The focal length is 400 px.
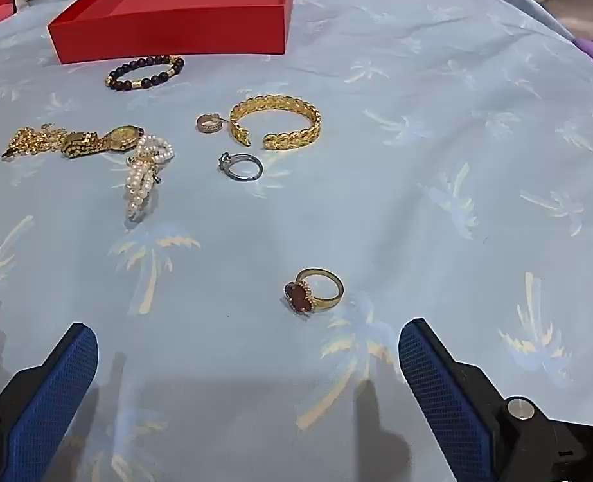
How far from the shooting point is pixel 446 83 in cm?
30.5

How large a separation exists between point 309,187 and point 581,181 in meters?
0.203

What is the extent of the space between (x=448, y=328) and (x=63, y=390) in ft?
0.462

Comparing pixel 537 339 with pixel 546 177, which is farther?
pixel 546 177

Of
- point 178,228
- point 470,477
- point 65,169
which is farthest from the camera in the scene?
point 65,169

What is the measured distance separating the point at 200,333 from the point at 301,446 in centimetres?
5.9

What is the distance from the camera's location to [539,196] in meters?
0.216

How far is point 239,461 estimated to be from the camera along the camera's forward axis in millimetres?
117

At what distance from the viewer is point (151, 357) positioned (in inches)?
5.52

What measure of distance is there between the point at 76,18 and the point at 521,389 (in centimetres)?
48.9

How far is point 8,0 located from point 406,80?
657 millimetres

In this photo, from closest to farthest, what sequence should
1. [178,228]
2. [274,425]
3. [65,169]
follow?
[274,425]
[178,228]
[65,169]

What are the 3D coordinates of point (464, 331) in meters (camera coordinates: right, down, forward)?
(0.071, 0.038, 0.154)

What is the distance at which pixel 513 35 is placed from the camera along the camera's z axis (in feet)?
1.360

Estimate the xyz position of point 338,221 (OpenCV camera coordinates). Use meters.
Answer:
(0.020, -0.009, 0.194)

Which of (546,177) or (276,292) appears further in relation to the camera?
(546,177)

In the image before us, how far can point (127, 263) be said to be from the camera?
0.170m

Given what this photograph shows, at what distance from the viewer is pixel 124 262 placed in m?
0.171

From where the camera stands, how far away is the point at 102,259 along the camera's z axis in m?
0.170

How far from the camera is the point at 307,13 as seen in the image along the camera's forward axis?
413mm

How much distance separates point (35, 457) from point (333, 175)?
0.628 feet

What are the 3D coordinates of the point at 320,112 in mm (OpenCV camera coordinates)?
(18, -89, 265)
